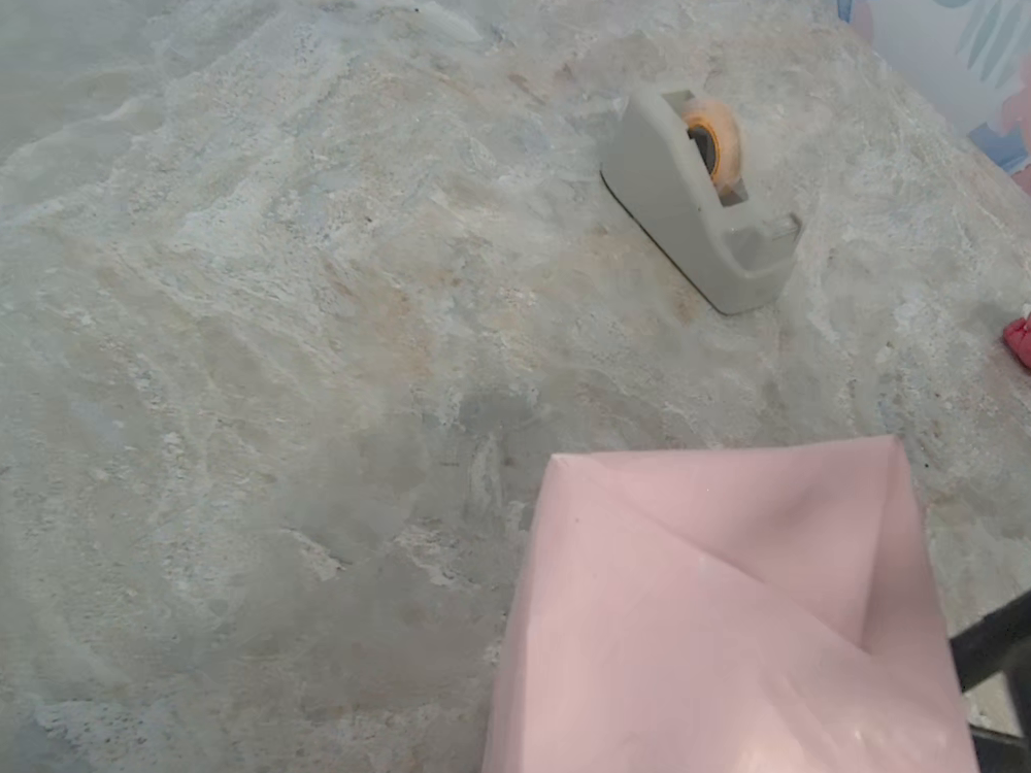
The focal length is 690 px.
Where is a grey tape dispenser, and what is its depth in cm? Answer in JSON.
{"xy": [694, 193], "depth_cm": 35.8}
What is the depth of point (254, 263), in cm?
29.8
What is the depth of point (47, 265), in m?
0.27
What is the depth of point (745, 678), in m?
0.11
